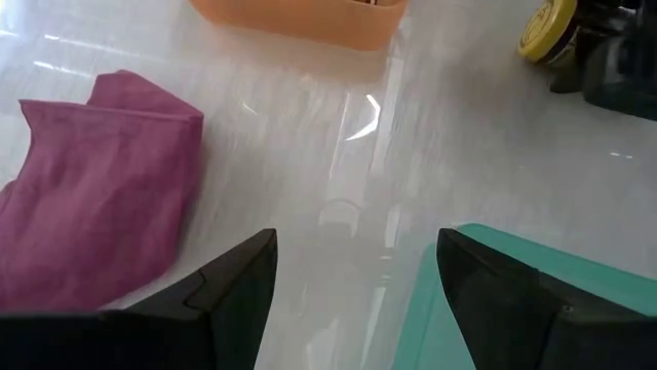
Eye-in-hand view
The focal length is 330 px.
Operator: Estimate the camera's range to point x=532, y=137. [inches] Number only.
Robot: 10.7
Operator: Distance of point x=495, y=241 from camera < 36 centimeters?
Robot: yes
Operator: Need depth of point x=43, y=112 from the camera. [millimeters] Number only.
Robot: 219
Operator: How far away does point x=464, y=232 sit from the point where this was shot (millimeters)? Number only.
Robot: 257
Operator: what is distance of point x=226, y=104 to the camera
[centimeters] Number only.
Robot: 27.9
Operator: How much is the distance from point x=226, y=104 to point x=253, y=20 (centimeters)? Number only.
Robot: 7.2
